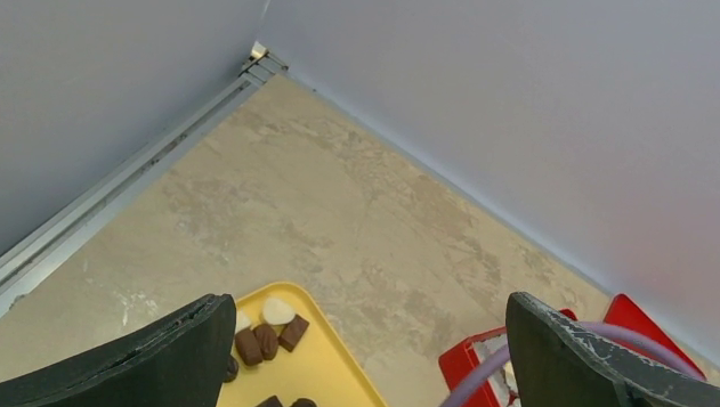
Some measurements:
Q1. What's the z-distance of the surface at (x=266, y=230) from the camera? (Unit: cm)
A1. Roughly 58.4 cm.

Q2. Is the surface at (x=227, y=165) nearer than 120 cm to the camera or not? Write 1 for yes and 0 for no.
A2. 1

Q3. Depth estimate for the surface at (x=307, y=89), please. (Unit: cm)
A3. I'd say 77.4 cm.

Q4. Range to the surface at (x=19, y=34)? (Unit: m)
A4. 0.362 m.

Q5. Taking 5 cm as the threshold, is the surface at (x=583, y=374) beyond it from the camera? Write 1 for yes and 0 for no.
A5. 1

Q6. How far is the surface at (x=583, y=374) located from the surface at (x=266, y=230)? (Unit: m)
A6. 0.520 m

